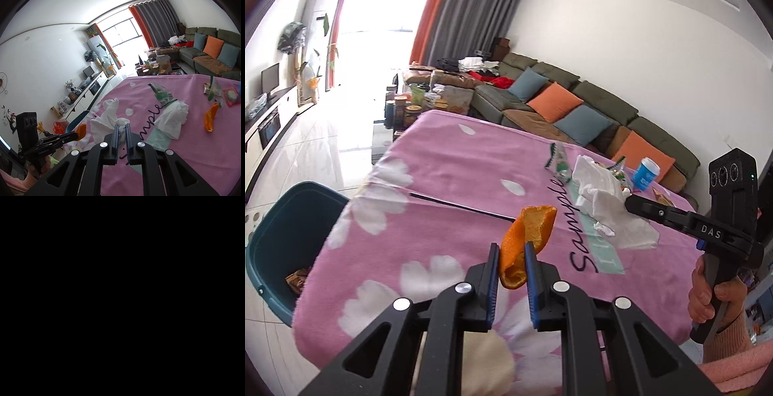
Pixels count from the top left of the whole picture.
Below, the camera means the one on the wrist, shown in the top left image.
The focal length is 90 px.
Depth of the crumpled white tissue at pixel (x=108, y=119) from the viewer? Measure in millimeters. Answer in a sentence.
The z-distance from the camera to the crumpled white tissue at pixel (x=108, y=119) is 143 millimeters.
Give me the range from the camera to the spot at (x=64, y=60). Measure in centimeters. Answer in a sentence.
Along the camera's viewing axis, the spot at (x=64, y=60) is 191.3 centimeters out.
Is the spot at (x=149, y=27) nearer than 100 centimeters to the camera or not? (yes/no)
no
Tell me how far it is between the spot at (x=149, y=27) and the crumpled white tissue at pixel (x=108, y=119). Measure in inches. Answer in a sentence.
The real-world distance between the spot at (x=149, y=27) and the crumpled white tissue at pixel (x=108, y=119) is approximately 144.1 inches.
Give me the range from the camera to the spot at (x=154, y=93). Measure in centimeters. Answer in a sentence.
In this image, the depth of the spot at (x=154, y=93) is roughly 27.6 centimeters.
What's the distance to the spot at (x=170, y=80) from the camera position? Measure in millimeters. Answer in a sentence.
The spot at (x=170, y=80) sits 287 millimeters from the camera.
